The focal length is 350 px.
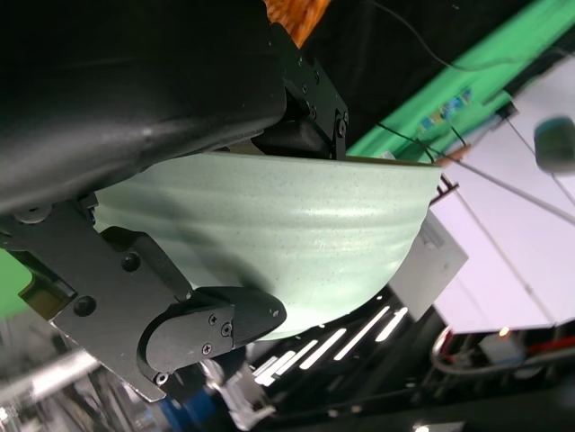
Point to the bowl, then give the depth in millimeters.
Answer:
[287, 234], 110 millimeters

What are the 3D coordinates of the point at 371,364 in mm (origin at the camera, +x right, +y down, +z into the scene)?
(1171, 2220, 5294)

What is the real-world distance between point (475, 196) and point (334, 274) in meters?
1.983

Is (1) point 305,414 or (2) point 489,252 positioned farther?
(1) point 305,414

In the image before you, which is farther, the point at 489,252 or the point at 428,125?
the point at 489,252

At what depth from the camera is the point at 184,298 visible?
8.7 cm

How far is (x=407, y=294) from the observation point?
130.2cm

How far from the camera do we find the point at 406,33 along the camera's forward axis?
0.693 m

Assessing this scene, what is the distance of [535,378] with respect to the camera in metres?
3.880

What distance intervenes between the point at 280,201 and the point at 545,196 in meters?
1.941

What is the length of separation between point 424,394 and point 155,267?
5.417 m

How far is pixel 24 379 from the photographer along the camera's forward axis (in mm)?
3055

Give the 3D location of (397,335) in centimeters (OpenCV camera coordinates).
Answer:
(155.0, 176.9, 525.1)

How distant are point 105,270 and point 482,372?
205.96 inches

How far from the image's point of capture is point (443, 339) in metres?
5.086

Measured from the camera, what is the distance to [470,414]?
3.877m

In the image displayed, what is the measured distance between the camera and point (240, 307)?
0.322 ft

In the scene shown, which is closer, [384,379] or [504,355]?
[504,355]
